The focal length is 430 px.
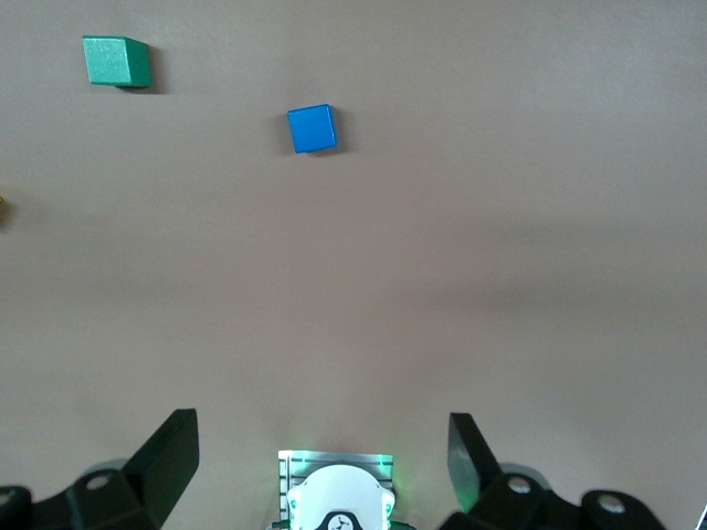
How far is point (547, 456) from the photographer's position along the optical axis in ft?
2.382

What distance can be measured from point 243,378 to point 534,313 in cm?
45.8

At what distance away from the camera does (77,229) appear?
59.5 cm

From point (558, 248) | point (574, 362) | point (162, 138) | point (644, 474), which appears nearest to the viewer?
point (162, 138)

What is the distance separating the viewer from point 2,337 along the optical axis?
652 millimetres

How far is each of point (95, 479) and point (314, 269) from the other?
1.672 ft

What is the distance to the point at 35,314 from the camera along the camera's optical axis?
0.639 meters

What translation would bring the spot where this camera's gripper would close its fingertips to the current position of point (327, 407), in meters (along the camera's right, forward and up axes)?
(-0.036, 0.530, -0.170)

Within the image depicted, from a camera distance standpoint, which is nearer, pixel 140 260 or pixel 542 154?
pixel 542 154

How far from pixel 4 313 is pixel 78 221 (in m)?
0.201

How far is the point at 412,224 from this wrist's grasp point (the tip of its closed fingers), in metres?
0.452

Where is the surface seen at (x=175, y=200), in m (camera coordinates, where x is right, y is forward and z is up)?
(-0.247, 0.580, 0.091)

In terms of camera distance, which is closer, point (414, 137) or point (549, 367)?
point (414, 137)

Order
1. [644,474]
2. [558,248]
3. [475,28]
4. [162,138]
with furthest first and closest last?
[644,474], [558,248], [162,138], [475,28]

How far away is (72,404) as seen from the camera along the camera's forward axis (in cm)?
69.4

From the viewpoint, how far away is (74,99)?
0.538 metres

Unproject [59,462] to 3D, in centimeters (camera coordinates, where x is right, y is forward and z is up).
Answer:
(-51.4, 73.3, -33.8)

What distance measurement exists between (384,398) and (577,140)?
46.6 cm

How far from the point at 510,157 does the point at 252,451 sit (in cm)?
61.7

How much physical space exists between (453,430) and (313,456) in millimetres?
655

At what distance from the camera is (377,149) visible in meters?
0.558

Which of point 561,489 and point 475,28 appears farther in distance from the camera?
point 561,489

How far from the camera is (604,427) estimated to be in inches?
27.76

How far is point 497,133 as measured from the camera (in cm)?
55.0

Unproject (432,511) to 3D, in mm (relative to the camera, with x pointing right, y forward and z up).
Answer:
(138, 769, -444)

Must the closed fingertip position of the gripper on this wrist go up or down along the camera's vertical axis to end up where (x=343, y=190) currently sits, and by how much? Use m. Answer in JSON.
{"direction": "up", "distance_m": 0.162}

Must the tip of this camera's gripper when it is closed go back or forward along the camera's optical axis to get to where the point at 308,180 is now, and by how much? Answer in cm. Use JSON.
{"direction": "forward", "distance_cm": 40.7}
